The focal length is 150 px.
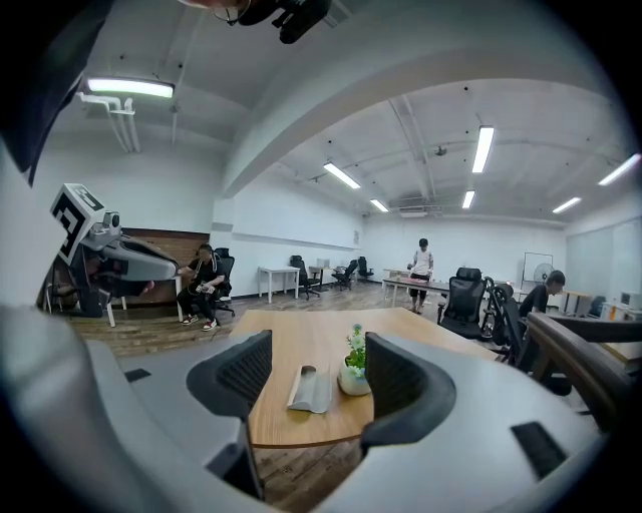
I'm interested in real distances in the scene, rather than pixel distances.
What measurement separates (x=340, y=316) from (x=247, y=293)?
2.878 m

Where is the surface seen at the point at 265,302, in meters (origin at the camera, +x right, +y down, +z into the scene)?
(-1.139, 0.948, 3.032)

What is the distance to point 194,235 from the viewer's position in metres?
2.295

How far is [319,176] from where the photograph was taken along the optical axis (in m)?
3.299

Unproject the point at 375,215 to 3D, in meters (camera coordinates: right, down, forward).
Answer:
(2.199, -1.620, 5.574)

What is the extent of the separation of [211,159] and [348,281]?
4.427 metres

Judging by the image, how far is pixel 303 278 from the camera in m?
3.648

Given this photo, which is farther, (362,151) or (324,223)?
(324,223)

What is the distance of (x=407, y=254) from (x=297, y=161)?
4.416 metres

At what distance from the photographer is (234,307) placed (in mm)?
2585

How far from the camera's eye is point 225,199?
2466 millimetres

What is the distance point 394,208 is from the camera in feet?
15.065

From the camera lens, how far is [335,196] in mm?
4657

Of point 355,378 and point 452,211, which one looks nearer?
point 355,378

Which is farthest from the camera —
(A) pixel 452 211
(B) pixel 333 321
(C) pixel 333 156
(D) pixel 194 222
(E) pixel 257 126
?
(A) pixel 452 211

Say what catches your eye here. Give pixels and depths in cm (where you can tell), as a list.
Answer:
- plant [355, 367]
- case [309, 389]: 37.1 cm

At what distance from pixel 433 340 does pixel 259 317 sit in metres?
0.969

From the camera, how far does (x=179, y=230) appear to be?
2.072 meters
